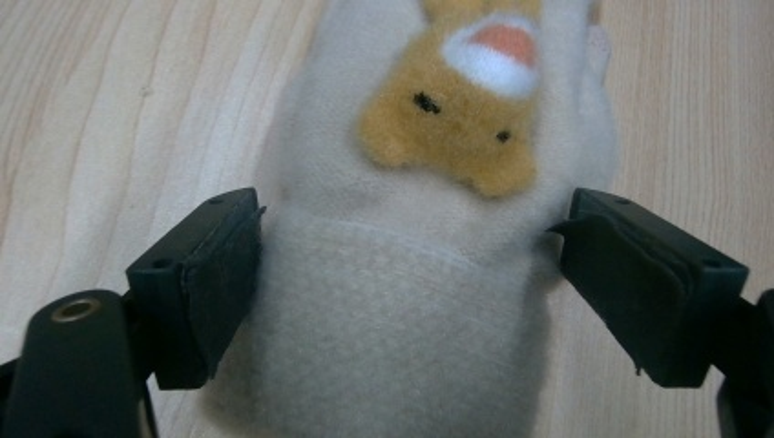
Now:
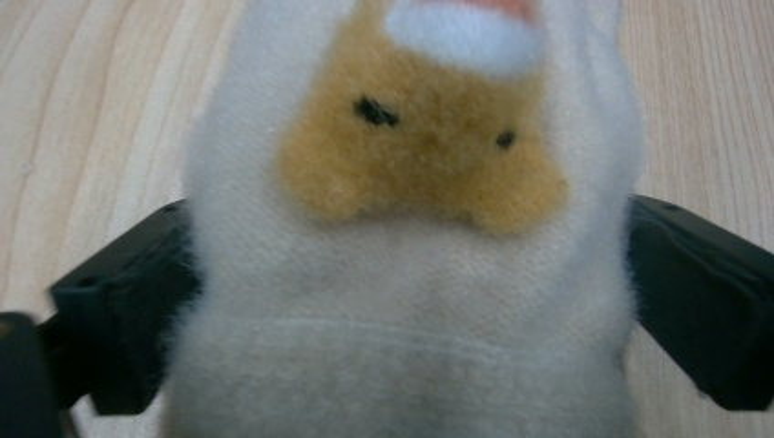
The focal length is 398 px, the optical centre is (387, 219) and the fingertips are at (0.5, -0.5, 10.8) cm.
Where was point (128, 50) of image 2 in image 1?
[228, 7]
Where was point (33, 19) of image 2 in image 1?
out of view
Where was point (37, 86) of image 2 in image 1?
[152, 26]
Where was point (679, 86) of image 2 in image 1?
[649, 106]
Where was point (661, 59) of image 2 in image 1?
[639, 83]
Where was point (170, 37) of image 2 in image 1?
[262, 3]
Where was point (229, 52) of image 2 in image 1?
[313, 25]
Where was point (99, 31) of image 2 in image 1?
out of view
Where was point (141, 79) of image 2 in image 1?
[238, 33]
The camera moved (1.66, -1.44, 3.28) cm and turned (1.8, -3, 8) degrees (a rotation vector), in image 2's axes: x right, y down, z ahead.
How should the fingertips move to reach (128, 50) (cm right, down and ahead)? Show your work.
Same point in image 1: (228, 7)
Lens distortion: small
With the camera's turn undone = (228, 7) rotated by (-1.8, 3, -8) degrees = (228, 49)
Shift in x = 228 - 128 = 100 px
Pixels from centre = 228 - 387 = -159 px
Depth = (focal length * move right - pixels from centre * move ahead) / shift = (398 * 1.66 - (-159) * 3.28) / 100 = (660.68 - (-521.52)) / 100 = 1182.2 / 100 = 11.8 cm
Right of the camera ≈ -7.8 cm
Down from the camera ≈ -5.1 cm
From the fingertips = (right, down, depth) - fingertips = (-7.8, -5.1, 11.8) - (0.5, -0.5, 10.8) = (-8.3, -4.6, 1.0) cm
Between the fingers? no
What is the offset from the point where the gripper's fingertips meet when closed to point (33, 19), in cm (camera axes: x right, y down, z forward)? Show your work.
Same point in image 1: out of view, so can't triangulate
Depth ≈ 12.1 cm
Right of the camera = (x - centre x) * depth / focal length = (33 - 387) * 12.1 / 398 = -10.8 cm
Down from the camera = (y - centre y) * depth / focal length = (19 - 219) * 12.1 / 398 = -6.1 cm
From the fingertips = (right, down, depth) - fingertips = (-10.8, -6.1, 12.1) - (0.5, -0.5, 10.8) = (-11.3, -5.6, 1.3) cm
Between the fingers? no
